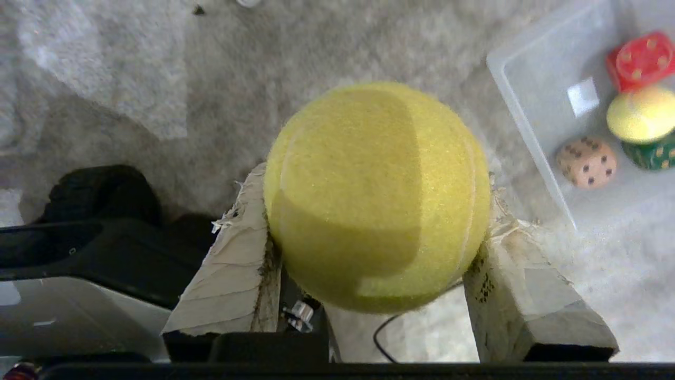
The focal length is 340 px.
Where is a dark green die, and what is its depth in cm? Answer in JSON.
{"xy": [651, 154], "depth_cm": 41.3}
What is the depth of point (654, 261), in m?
0.560
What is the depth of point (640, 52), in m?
0.355
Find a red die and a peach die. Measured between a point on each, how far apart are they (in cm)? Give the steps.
Red die: pixel (640, 59), depth ≈ 35.6 cm
Peach die: pixel (587, 162), depth ≈ 41.7 cm
Difference across the image ≈ 10.4 cm
Depth difference = 41.7 - 35.6 = 6.1 cm
Total distance = √(difference across the image² + depth difference²) = √(10.4² + 6.1²) = 12.1 cm
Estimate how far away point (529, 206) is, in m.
0.508
